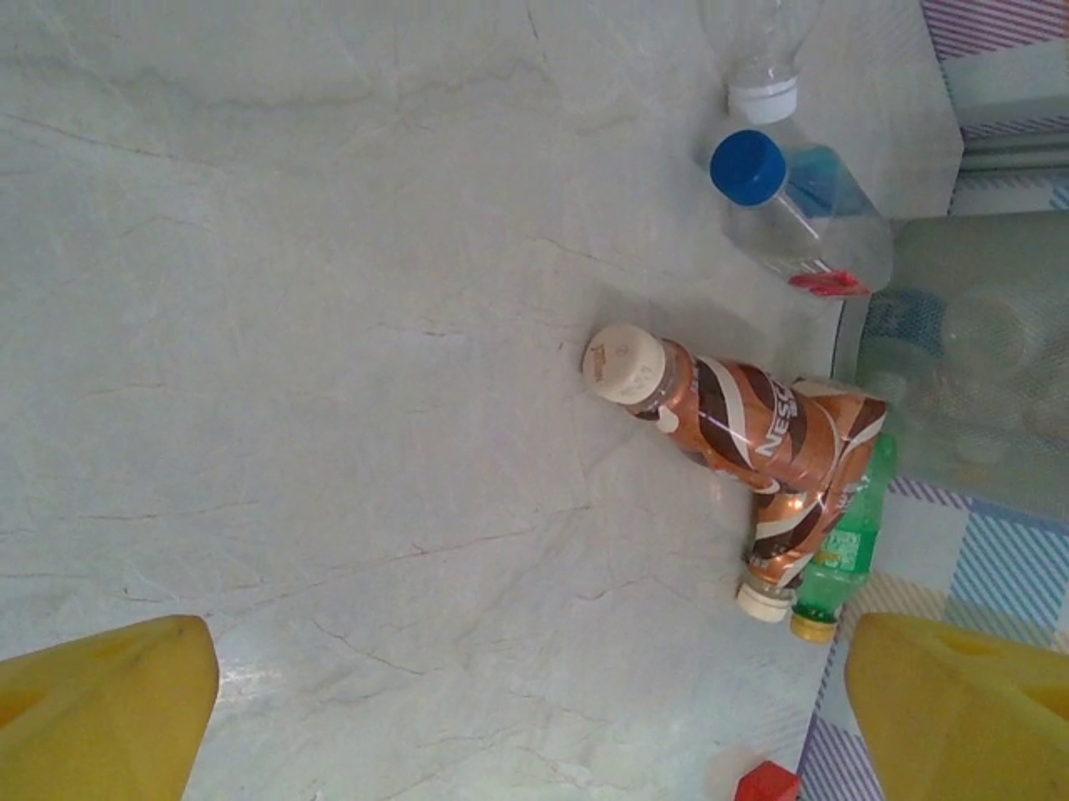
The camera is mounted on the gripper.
Someone directly behind the camera, looking where it looks, wants to face the blue-capped bottle located at (804, 217). Should they turn left or right?
A. left B. right

B

Swinging the camera left or right: which one points it more away from the blue-capped bottle located at (804, 217)?
A. left B. right

A

If you rescaled a life-size picture of the blue-capped bottle located at (804, 217) to the real size of the blue cap located at (747, 167), would it get smaller?
A. no B. yes

B

If a camera held a short fixed distance away must tile images to capture a whole object, which of the blue cap located at (747, 167) or the blue-capped bottle located at (804, 217) would need more tiles?
A. the blue cap B. the blue-capped bottle

B

